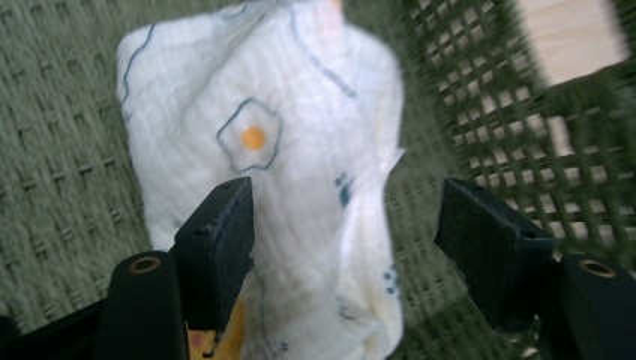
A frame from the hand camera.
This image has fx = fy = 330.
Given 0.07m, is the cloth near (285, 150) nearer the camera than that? no
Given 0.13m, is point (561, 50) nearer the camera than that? no
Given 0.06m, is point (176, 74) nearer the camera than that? no
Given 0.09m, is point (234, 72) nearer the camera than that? no
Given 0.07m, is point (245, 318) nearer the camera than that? no
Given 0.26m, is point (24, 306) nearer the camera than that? yes
